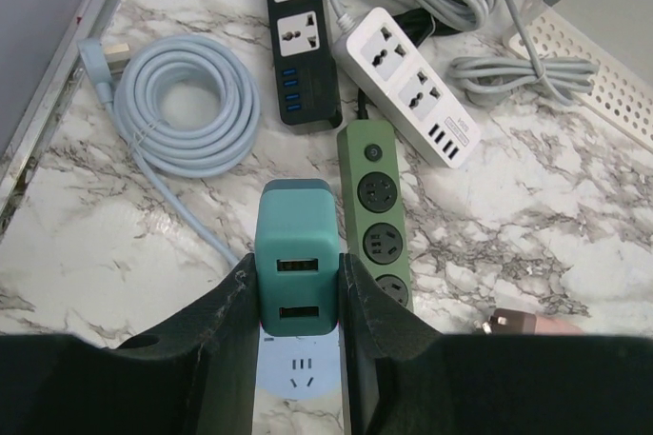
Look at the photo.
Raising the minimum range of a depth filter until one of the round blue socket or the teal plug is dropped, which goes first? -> the teal plug
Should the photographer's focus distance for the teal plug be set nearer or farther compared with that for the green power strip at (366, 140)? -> nearer
